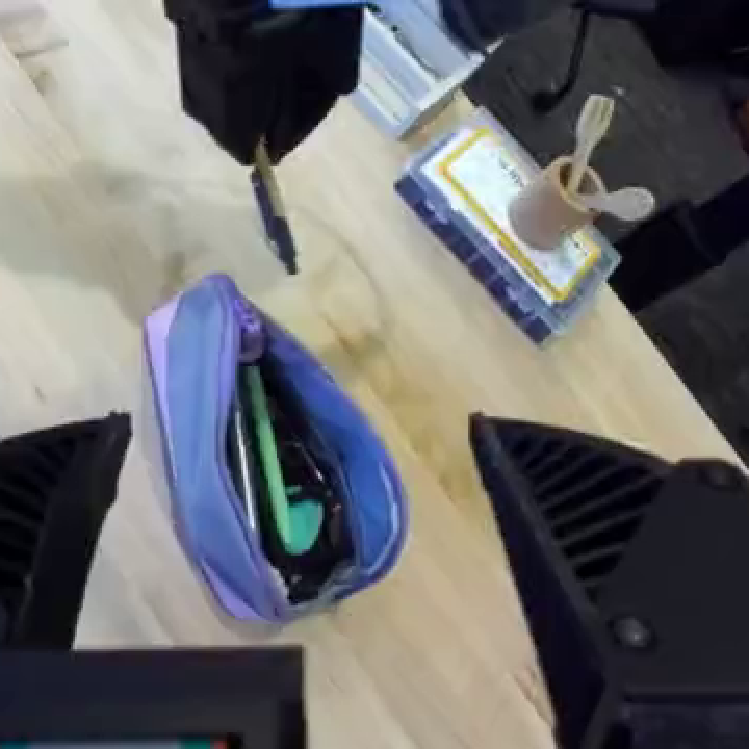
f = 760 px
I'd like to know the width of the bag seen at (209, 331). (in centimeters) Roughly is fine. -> 12 centimeters
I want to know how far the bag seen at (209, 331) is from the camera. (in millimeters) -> 439 millimeters
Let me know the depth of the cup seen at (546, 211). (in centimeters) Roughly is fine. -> 63 centimeters
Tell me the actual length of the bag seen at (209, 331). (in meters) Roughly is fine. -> 0.22 meters
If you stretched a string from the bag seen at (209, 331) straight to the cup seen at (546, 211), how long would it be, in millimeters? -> 340 millimeters
